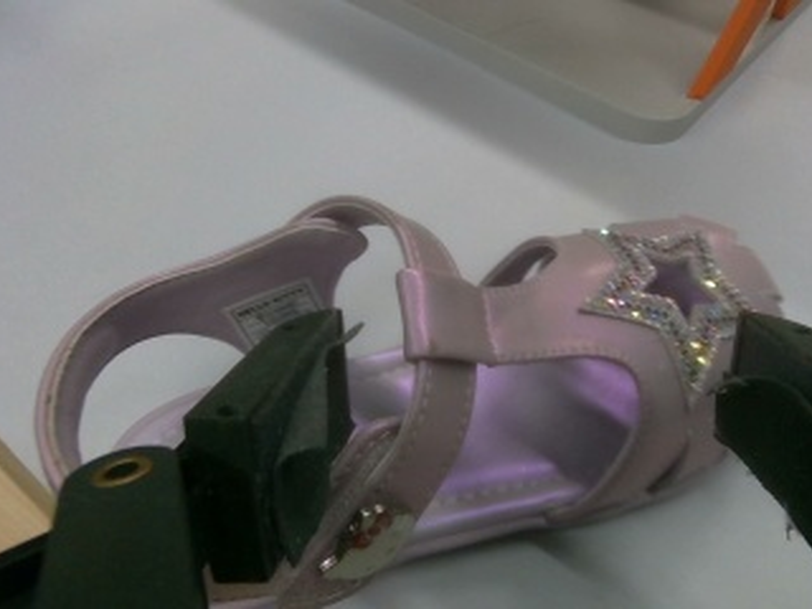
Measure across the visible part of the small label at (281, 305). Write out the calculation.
True size: about 1.6 cm
Opposite edges: (239, 326), (314, 289)
Apparent size = sqrt((314 - 239)^2 + (326 - 289)^2) = 84 px
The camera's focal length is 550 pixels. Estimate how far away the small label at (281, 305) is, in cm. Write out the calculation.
Distance = focal length * true size / apparent size = 550 * 1.6 / 84 = 10.5 cm
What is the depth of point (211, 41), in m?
0.256
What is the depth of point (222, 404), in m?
0.065
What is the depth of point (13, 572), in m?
0.055
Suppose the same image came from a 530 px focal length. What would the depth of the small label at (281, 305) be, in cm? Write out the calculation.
Distance = focal length * true size / apparent size = 530 * 1.6 / 84 = 10.1 cm
